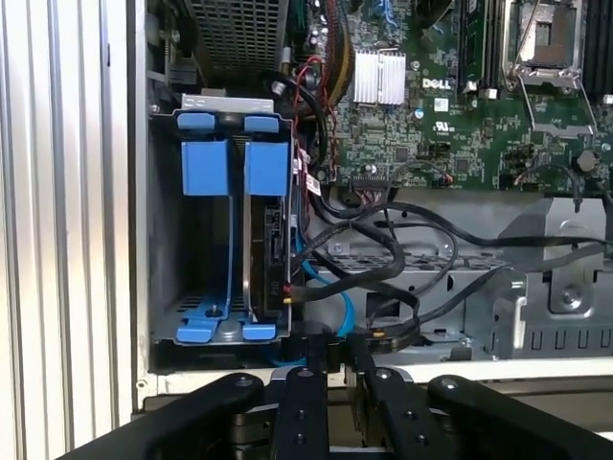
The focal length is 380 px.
Need the farther of the point at column 466, row 403 and the point at column 287, row 193 from the camera.

the point at column 287, row 193

How far does the camera sit from the disk at column 267, row 260?

approximately 20 centimetres

depth from camera for the point at column 134, row 41

approximately 17 centimetres

Say the depth of the point at column 35, row 100.

approximately 31 centimetres

Work out how far the disk at column 267, row 260 is from the point at column 574, row 225.

approximately 23 centimetres

how far is it the point at column 268, row 337 to the point at column 35, row 100

approximately 29 centimetres

Say how much deeper the point at column 69, row 406 sits than the point at column 574, row 225.

approximately 6 centimetres

Estimate depth: the point at column 268, row 337.

approximately 19 centimetres

